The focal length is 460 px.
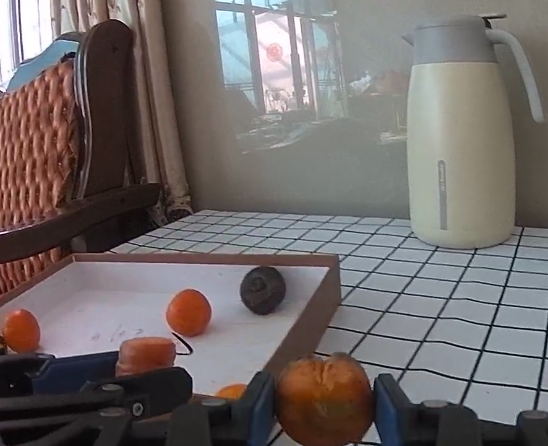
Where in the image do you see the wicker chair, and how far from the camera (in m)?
(2, 176), 0.990 m

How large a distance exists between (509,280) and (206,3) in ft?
2.315

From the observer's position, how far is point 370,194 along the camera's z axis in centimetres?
70.6

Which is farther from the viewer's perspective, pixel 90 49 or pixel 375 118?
pixel 90 49

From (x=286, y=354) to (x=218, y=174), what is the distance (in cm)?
63.6

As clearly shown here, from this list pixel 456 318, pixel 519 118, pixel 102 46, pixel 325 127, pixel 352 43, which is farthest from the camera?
pixel 102 46

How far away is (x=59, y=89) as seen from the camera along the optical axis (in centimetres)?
82.4

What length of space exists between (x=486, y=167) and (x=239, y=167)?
47.8 cm

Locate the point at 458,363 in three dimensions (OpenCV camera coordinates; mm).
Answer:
(128, 97, 294)

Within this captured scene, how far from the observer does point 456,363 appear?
29.6cm

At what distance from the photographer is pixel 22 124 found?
0.922 metres

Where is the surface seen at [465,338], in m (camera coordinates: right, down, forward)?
(0.146, 0.087, 0.325)

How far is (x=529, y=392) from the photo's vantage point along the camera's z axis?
247 millimetres

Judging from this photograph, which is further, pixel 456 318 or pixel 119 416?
pixel 456 318

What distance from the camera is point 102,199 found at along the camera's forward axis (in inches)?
29.78

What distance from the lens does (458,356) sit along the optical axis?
303 mm

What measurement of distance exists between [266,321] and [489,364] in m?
0.193

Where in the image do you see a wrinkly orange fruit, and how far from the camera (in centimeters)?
(324, 402), 12.0 centimeters

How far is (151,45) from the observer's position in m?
0.834
